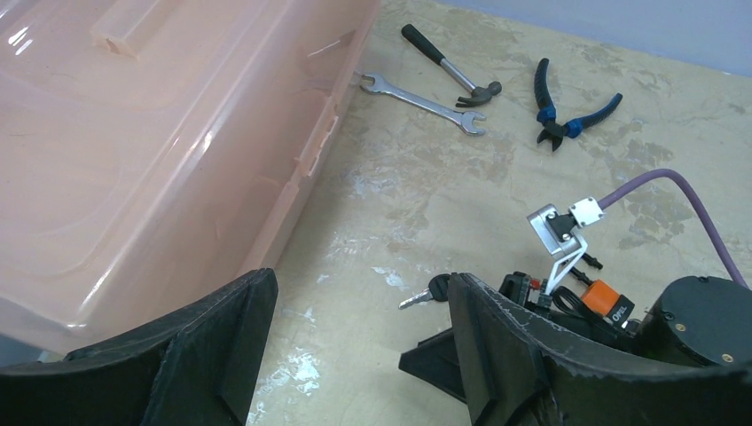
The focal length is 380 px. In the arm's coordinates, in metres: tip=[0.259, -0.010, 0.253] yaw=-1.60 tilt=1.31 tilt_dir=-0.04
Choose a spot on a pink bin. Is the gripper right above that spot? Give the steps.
Pink bin: at (173, 101)
Spot straight below the gripper: (356, 355)
Gap right in the picture ≈ -0.110 m
Gap up in the picture ≈ 0.110 m
Picture right, in the arm's axes = (cos(yaw), sin(yaw)) = (cos(-1.60), sin(-1.60)) = (-0.029, -1.000)
Picture up, in the arm's axes = (-sin(yaw), cos(yaw)) = (1.000, -0.029)
Move = gap right × picture right + gap up × picture up = -0.110 × (-0.029, -1.000) + 0.110 × (1.000, -0.029) = (0.113, 0.107) m
Target = tip + move = (0.259, -0.010) + (0.113, 0.107) = (0.372, 0.097) m
Distance to move = √(0.113² + 0.107²) = 0.156 m
Lined up (within 0.02 m)? 0.156 ≥ 0.02, so no
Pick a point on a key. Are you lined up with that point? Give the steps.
Key: at (434, 293)
Spot straight below the gripper: (356, 355)
Gap right in the picture ≈ 0.078 m
Gap up in the picture ≈ 0.062 m
Picture right, in the arm's axes = (cos(yaw), sin(yaw)) = (cos(-1.60), sin(-1.60)) = (-0.029, -1.000)
Picture up, in the arm's axes = (-sin(yaw), cos(yaw)) = (1.000, -0.029)
Move = gap right × picture right + gap up × picture up = 0.078 × (-0.029, -1.000) + 0.062 × (1.000, -0.029) = (0.060, -0.080) m
Target = tip + move = (0.259, -0.010) + (0.060, -0.080) = (0.319, -0.090) m
Distance to move = √(0.060² + (-0.080)²) = 0.100 m
Lined up (within 0.02 m)? 0.100 ≥ 0.02, so no
